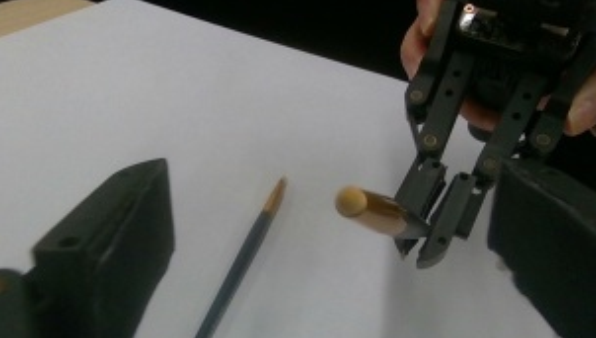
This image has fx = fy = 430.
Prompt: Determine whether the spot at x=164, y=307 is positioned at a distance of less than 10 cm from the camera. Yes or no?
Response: No.

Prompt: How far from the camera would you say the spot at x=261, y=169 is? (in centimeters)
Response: Close to 31.1 cm.

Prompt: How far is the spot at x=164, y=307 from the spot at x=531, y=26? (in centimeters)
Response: I'd say 20.9 cm.

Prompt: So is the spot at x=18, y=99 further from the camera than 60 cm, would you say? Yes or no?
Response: No.

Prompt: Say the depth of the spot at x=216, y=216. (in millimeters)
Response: Around 263 mm.

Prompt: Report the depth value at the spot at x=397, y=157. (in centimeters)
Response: 36.6 cm.

